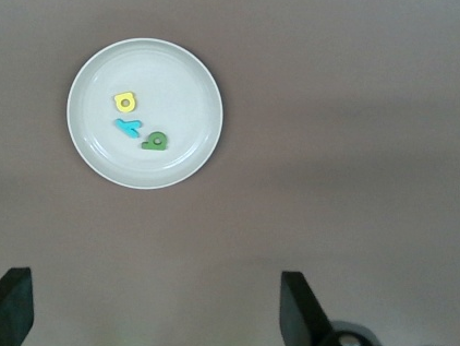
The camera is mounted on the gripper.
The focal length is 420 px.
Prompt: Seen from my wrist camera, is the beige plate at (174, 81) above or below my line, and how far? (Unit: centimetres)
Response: up: 7.3 cm

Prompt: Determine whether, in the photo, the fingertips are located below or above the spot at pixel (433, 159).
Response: below

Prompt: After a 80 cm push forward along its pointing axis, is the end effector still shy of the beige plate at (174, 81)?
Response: no

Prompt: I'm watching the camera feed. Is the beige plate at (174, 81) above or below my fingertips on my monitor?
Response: above

